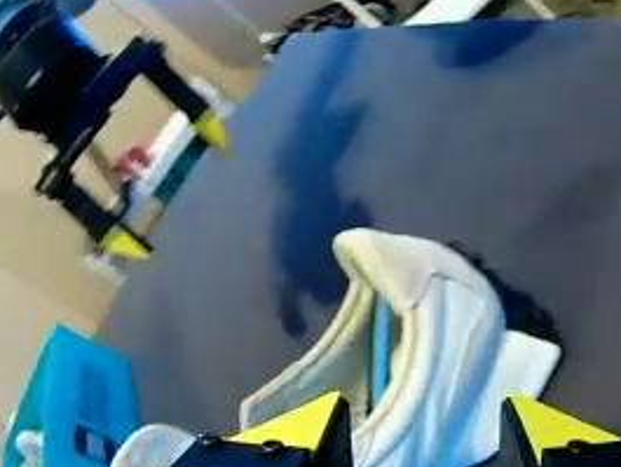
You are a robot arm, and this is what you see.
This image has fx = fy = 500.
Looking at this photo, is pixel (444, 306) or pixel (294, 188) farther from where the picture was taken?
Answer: pixel (294, 188)
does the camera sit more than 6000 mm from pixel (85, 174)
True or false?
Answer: false
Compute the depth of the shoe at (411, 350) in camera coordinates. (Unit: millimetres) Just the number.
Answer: 205
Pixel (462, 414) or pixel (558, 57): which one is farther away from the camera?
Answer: pixel (558, 57)
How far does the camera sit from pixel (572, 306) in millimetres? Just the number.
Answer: 246
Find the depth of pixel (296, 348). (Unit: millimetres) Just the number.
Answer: 429
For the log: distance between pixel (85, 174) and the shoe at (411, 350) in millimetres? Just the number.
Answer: 2392
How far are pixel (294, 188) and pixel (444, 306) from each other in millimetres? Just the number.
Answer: 401
